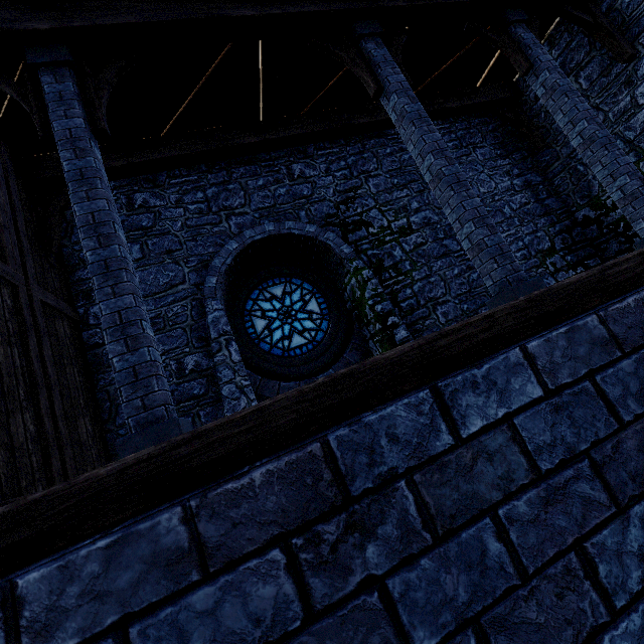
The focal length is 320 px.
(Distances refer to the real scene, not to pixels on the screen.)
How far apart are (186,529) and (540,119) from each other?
1162cm

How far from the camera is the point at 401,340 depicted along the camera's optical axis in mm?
6473

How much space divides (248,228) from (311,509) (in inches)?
268

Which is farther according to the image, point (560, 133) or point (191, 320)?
point (560, 133)

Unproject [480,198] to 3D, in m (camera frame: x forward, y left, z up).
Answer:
(8.41, -4.14, 3.22)

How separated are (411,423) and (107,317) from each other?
336 centimetres

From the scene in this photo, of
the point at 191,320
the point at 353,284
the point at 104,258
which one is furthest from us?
the point at 353,284

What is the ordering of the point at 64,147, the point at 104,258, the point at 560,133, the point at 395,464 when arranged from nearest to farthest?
the point at 395,464
the point at 104,258
the point at 64,147
the point at 560,133

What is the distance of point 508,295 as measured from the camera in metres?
4.18

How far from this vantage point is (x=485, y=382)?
1.03m

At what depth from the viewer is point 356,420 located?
3.05 ft

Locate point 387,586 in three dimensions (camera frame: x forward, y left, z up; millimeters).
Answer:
(811, -166, -665)

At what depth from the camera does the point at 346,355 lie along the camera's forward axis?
7.34 metres

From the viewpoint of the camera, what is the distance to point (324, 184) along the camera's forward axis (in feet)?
25.3

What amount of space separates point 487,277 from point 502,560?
424 cm

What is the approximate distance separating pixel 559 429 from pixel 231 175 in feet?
25.7

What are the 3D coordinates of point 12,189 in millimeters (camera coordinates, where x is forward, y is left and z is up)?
(5031, 4835, 2068)

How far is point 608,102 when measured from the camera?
23.8 feet

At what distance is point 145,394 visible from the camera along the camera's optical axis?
308cm

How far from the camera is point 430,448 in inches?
36.9

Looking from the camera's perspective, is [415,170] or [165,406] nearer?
[165,406]

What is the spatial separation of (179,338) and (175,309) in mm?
592

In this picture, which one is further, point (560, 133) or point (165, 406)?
point (560, 133)
